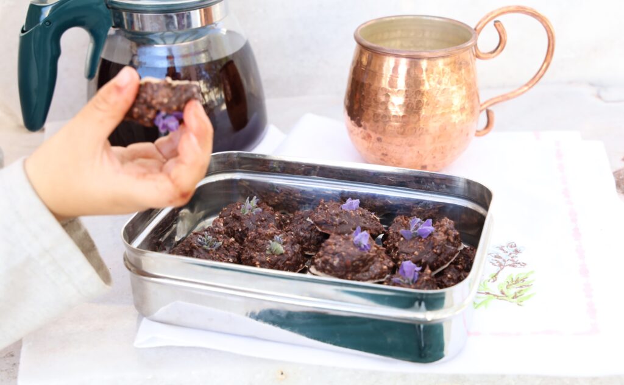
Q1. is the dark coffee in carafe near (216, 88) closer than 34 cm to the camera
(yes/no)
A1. No.

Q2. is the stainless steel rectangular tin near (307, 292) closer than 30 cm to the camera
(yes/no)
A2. No.

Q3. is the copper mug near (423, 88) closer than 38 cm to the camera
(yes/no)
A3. No.

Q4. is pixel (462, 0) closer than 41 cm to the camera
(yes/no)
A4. No.

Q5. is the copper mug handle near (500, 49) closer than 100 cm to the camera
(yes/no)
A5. Yes.

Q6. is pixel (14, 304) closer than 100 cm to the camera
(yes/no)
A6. Yes.

